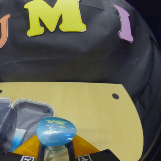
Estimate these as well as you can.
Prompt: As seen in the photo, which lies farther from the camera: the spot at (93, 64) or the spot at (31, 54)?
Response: spot at (93, 64)

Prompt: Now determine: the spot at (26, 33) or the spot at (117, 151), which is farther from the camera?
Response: spot at (26, 33)

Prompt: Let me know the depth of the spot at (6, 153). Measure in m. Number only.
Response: 0.040

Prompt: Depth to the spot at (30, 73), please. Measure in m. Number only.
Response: 0.656

